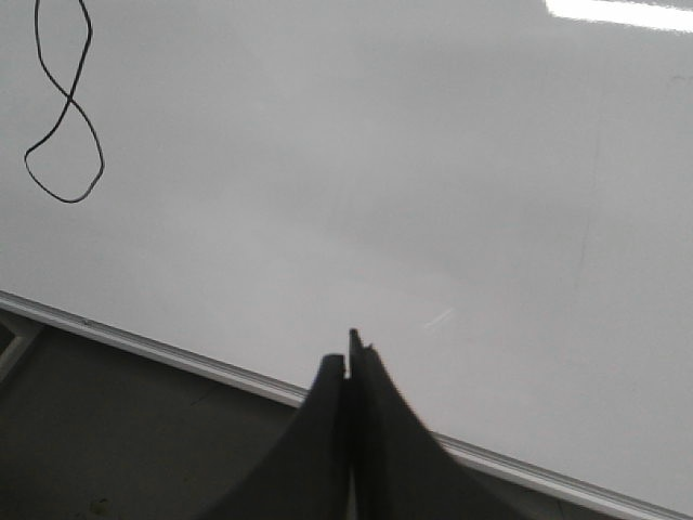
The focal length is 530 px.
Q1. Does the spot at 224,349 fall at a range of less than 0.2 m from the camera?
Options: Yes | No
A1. No

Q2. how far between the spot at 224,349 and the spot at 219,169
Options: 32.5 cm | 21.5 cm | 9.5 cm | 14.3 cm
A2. 14.3 cm

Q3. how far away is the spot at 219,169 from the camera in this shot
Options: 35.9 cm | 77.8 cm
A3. 35.9 cm

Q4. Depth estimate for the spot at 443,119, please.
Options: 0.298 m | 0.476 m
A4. 0.298 m

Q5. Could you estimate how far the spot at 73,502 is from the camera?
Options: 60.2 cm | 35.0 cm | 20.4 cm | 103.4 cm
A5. 103.4 cm

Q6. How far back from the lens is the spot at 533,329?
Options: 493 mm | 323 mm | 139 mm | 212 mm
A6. 323 mm

